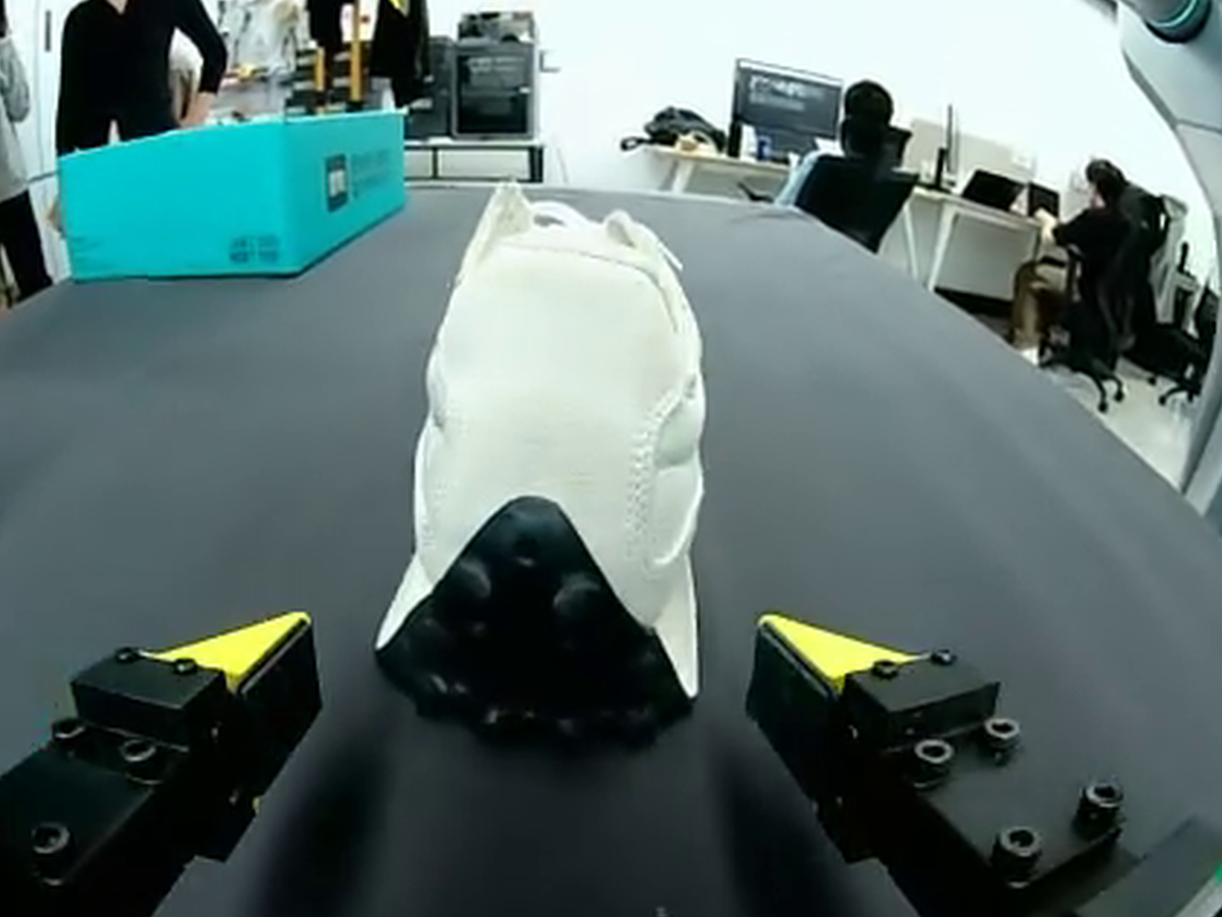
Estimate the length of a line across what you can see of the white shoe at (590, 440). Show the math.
Actual span ≈ 5.7 cm
Edge pixels: (431, 413), (697, 458)
Span in pixels = √((697 - 431)² + (458 - 413)²) = 270 px
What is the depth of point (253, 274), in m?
0.51
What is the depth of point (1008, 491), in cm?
24.4
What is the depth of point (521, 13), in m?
2.44
